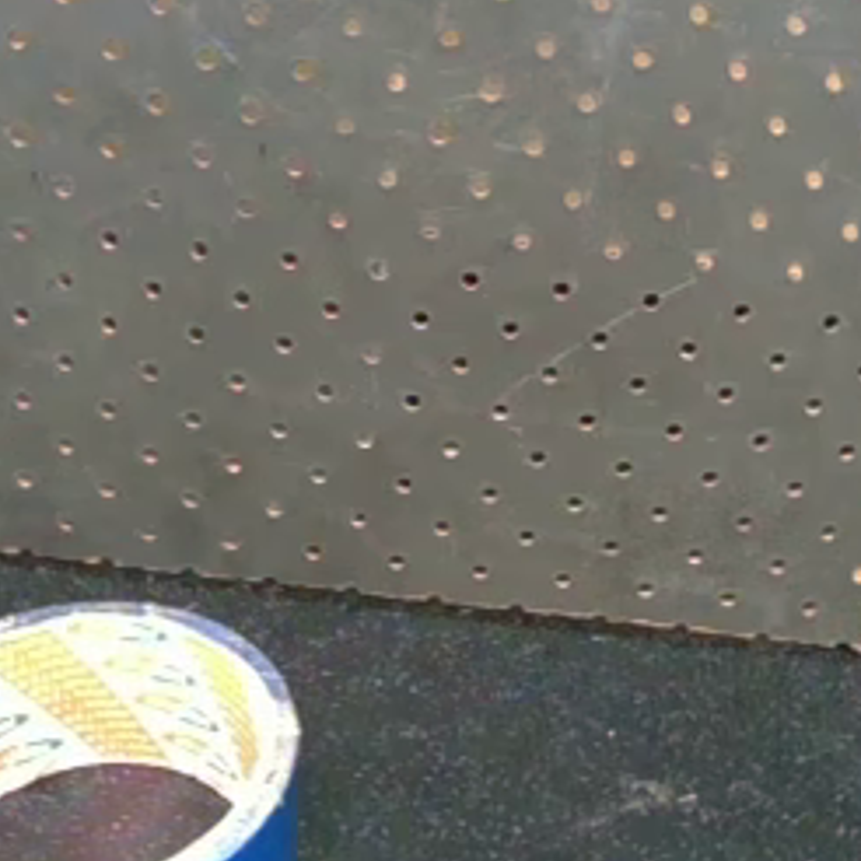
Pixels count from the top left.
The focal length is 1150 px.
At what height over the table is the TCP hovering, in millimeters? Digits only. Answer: 151
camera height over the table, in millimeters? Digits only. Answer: 228
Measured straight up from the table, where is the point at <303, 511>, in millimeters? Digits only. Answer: 27
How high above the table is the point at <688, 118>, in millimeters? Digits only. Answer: 152
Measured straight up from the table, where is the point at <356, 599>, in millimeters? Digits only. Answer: 0
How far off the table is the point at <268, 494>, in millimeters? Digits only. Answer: 31
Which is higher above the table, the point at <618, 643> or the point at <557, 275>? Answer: point at <557, 275>
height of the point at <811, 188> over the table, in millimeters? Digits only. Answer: 138
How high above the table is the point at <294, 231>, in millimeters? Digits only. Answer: 111
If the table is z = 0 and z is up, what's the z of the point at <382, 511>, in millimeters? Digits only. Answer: 29
